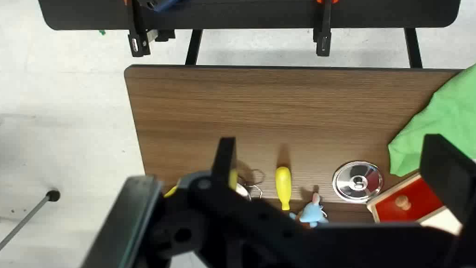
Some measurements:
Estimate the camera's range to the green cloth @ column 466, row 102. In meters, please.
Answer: 0.56
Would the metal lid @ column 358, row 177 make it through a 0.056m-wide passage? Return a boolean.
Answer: false
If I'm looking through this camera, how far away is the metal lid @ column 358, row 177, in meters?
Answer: 0.66
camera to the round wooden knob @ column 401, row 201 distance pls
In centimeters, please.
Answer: 64
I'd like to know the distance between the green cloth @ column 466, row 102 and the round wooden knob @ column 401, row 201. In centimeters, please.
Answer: 21
